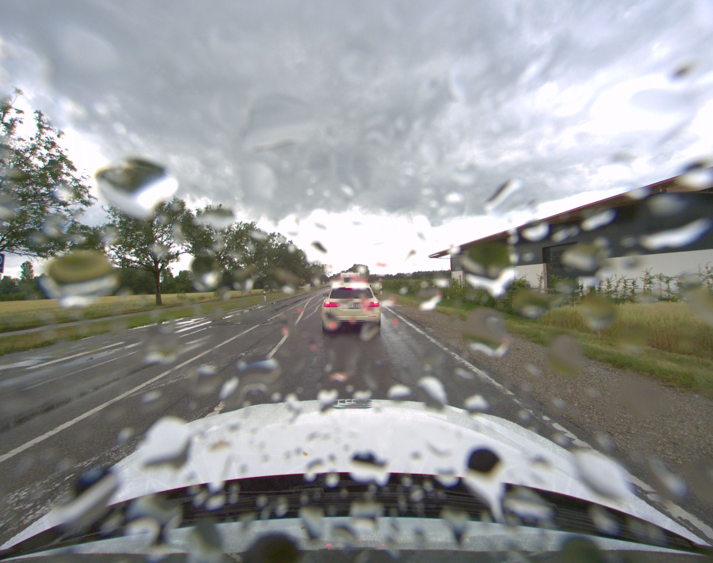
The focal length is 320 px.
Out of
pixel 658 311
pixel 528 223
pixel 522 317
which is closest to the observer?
pixel 658 311

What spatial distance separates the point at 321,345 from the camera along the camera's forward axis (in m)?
8.90

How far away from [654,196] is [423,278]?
19195 millimetres

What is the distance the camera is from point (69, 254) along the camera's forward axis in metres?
17.7

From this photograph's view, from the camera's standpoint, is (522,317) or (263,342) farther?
(522,317)

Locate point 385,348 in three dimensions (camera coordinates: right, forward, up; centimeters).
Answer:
(78, 895, -184)

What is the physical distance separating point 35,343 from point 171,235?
809 inches

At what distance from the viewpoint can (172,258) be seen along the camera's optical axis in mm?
29914

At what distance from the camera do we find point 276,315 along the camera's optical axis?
593 inches

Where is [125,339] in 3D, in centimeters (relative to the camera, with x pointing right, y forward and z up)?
(-756, 1005, -186)

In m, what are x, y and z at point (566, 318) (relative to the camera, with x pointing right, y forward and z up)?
(7.35, 11.53, -1.28)

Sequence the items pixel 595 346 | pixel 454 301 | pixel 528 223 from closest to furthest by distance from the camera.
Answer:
pixel 595 346, pixel 454 301, pixel 528 223

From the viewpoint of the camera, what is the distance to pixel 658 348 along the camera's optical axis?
784 centimetres

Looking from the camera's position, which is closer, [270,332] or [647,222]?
[270,332]

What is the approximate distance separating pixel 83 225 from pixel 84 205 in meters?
1.92

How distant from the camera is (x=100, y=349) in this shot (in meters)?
8.25

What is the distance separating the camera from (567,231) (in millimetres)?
35881

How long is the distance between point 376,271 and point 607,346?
45985mm

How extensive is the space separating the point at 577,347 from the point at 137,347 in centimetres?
1096

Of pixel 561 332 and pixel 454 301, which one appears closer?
pixel 561 332

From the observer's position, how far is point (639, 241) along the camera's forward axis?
90.0ft

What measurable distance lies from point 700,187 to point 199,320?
29.1 meters

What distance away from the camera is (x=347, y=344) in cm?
896
